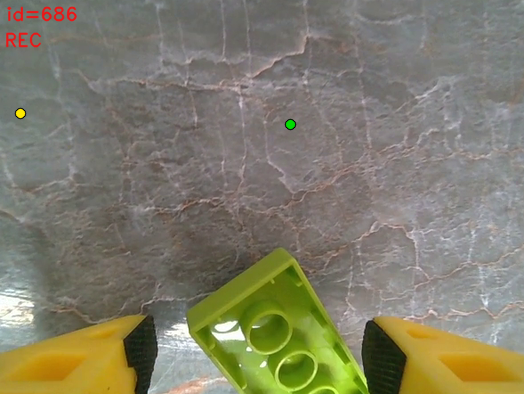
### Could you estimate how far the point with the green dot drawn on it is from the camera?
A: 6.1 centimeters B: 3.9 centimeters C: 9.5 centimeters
C

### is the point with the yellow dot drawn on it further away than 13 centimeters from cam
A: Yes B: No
B

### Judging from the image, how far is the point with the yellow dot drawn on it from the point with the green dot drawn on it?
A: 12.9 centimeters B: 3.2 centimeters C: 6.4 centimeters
C

